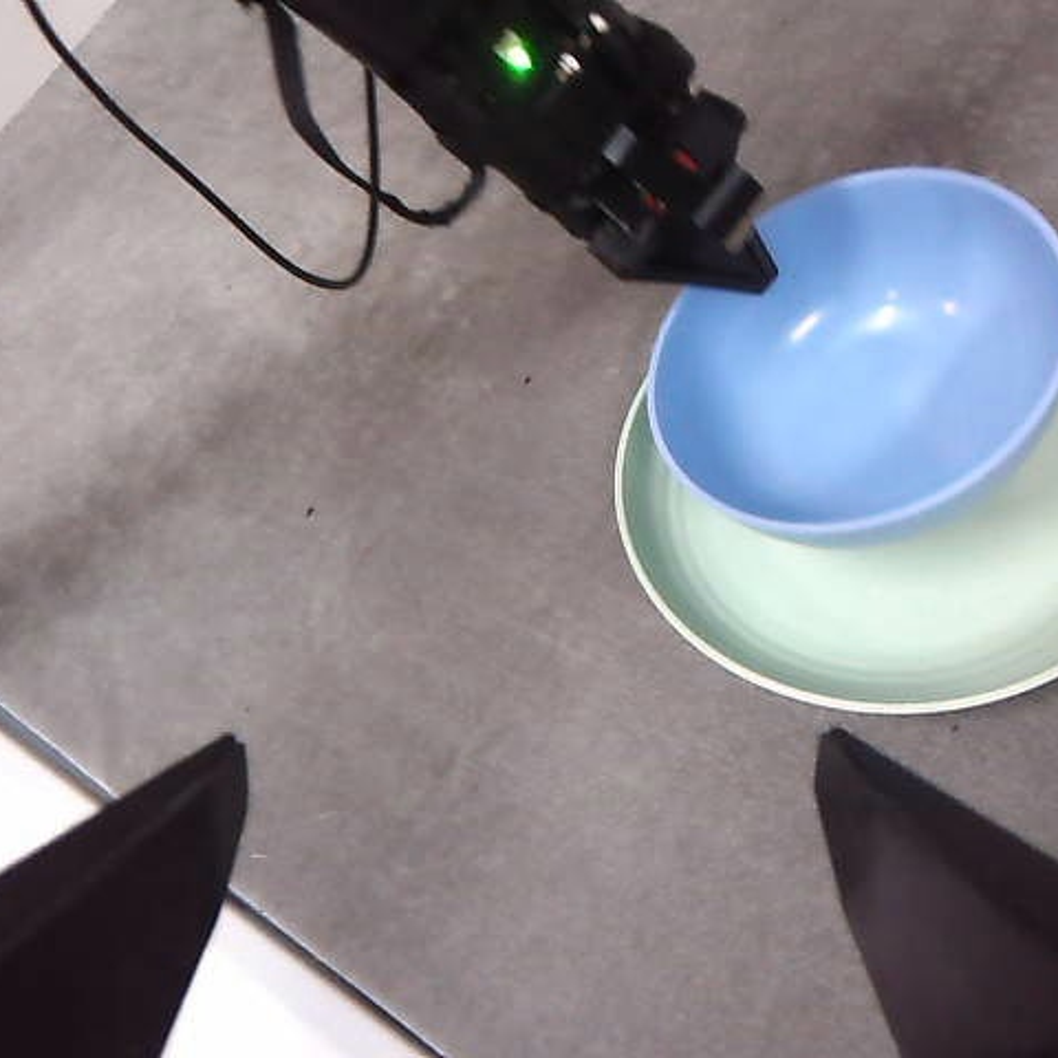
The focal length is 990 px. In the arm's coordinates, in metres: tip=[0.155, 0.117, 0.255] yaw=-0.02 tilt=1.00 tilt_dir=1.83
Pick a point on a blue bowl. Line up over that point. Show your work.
Blue bowl: at (838, 406)
Going straight down, the gripper lands at: (824, 1010)
Gap right in the image ≈ 0.040 m
Gap up in the image ≈ 0.205 m
Image right, in the arm's axes = (cos(yaw), sin(yaw)) = (cos(-0.02), sin(-0.02)) = (1.000, -0.020)
Image up, in the arm's axes = (-sin(yaw), cos(yaw)) = (0.020, 1.000)
Move = gap right × image right + gap up × image up = 0.040 × (1.000, -0.020) + 0.205 × (0.020, 1.000) = (0.044, 0.204) m
Goal = tip + move = (0.155, 0.117) + (0.044, 0.204) = (0.199, 0.321) m
Length of the move = √(0.044² + 0.204²) = 0.209 m
Lined up already (within 0.02 m)? 0.209 ≥ 0.02, so no
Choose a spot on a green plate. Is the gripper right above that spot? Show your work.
Green plate: at (962, 616)
Going straight down, the gripper lands at: (824, 1010)
Gap right in the image ≈ 0.066 m
Gap up in the image ≈ 0.119 m
Image right, in the arm's axes = (cos(yaw), sin(yaw)) = (cos(-0.02), sin(-0.02)) = (1.000, -0.020)
Image up, in the arm's axes = (-sin(yaw), cos(yaw)) = (0.020, 1.000)
Move = gap right × image right + gap up × image up = 0.066 × (1.000, -0.020) + 0.119 × (0.020, 1.000) = (0.068, 0.118) m
Goal = tip + move = (0.155, 0.117) + (0.068, 0.118) = (0.223, 0.235) m
Length of the move = √(0.068² + 0.118²) = 0.136 m
Lined up (within 0.02 m)? 0.136 ≥ 0.02, so no
